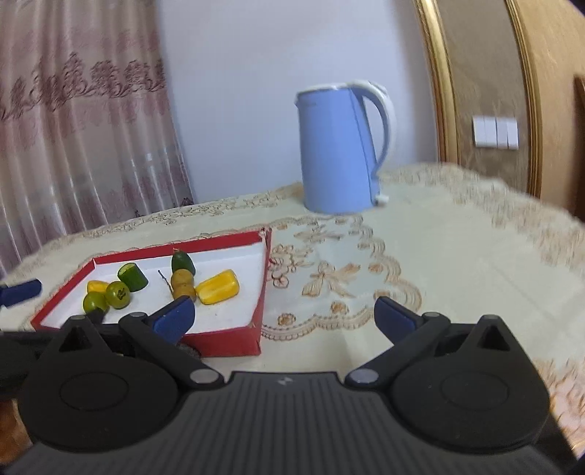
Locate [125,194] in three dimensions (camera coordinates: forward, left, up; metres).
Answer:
(1.109, 0.738, 0.170)

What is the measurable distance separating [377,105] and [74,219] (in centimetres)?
117.6

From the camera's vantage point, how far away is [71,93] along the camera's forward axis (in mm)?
762

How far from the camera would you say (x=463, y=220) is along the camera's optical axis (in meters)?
0.370

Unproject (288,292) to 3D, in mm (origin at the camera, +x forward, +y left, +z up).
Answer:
(293, -5, -67)

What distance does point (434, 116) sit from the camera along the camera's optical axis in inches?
30.05

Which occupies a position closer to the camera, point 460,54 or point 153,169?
point 460,54

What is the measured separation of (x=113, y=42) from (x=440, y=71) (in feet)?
4.748

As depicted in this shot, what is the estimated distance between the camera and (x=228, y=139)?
49.21 inches

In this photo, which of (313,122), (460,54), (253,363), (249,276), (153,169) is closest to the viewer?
(253,363)

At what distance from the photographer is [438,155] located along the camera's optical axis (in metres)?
0.784

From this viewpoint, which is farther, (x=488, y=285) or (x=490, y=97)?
(x=490, y=97)

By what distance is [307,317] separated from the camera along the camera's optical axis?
9.89 inches

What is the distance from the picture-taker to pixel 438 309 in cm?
22.0

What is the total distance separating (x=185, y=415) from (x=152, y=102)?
1525 millimetres

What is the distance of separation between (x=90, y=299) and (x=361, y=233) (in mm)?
388

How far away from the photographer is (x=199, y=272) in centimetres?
35.9
